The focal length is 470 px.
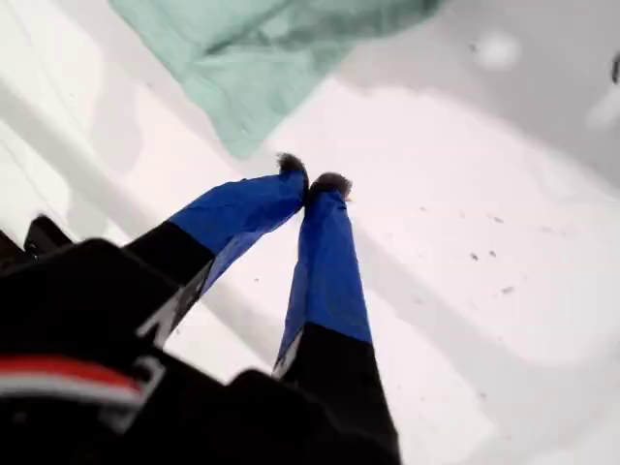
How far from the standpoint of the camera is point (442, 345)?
30.4 cm

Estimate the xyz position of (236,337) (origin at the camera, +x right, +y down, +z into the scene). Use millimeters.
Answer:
(-65, 97, 441)

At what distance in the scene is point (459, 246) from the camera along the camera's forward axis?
0.837 feet

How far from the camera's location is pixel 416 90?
222 millimetres

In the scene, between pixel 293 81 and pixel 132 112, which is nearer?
pixel 293 81

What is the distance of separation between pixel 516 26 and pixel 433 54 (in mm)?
35

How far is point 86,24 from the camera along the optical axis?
318mm

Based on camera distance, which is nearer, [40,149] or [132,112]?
[132,112]

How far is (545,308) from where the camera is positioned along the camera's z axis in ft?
0.817

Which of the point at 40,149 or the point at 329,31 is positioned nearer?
the point at 329,31

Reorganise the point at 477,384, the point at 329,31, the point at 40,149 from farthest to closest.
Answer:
the point at 40,149 > the point at 477,384 > the point at 329,31

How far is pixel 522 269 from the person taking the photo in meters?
0.243

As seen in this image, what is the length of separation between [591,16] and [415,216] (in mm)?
120

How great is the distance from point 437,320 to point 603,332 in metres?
0.086

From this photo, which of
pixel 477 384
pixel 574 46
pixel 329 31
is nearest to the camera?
pixel 574 46

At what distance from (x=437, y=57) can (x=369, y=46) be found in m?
0.033

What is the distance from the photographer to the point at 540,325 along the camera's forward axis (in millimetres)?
256

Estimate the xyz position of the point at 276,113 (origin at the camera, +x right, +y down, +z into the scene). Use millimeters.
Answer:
(-17, -68, 272)

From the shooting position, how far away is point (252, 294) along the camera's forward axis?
38.9 centimetres

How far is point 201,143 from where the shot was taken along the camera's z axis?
0.320m

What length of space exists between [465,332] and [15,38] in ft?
1.289

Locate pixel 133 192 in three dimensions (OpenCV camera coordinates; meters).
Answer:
(-0.145, -0.034, 0.398)

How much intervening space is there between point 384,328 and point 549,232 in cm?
13.4
